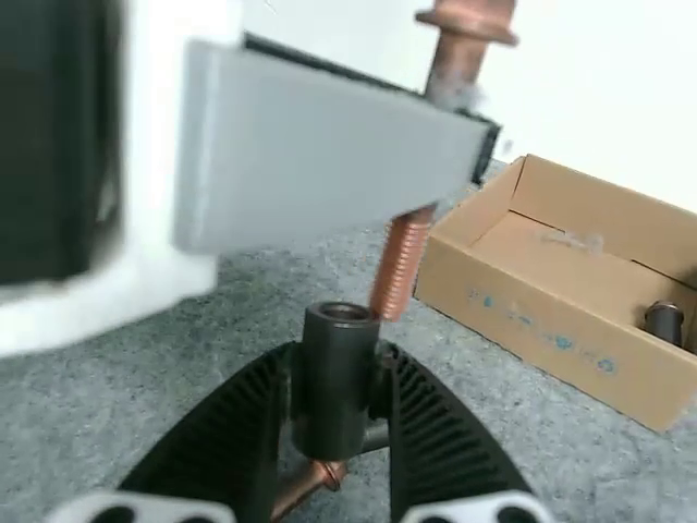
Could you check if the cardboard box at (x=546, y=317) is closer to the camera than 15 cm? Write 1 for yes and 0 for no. 0
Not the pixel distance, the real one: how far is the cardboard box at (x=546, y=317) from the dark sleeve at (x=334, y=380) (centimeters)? roughly 17.6 cm
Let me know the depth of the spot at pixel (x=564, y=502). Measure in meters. roughly 0.211 m
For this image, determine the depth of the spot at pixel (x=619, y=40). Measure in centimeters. roughly 38.3 cm
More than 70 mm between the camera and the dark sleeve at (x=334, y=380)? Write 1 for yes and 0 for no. 1
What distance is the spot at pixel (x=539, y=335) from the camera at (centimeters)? roughly 26.0 cm
